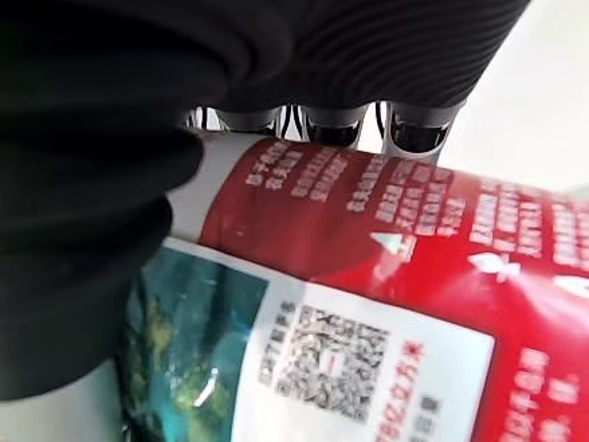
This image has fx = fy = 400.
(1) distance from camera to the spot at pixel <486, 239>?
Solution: approximately 7.2 cm
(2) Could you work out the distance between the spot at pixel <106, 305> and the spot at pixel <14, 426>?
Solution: approximately 2.7 cm
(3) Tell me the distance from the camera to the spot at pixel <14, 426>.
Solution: approximately 6.6 cm
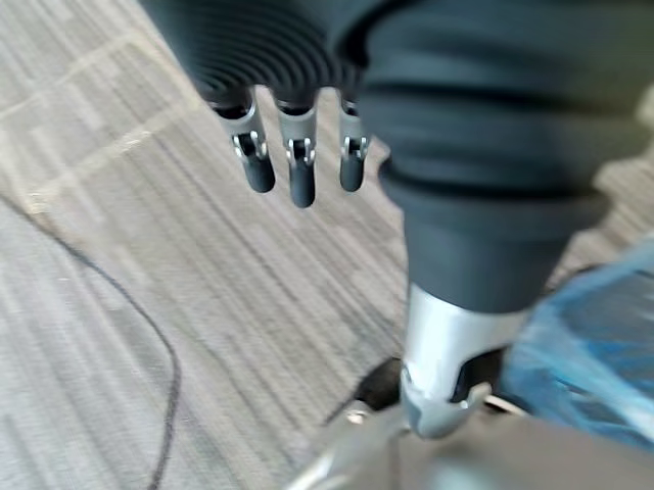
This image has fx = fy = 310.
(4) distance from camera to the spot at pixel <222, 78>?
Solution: approximately 7.8 cm
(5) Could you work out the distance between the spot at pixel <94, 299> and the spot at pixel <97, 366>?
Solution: approximately 12.0 cm
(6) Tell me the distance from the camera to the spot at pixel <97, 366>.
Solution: approximately 52.7 cm
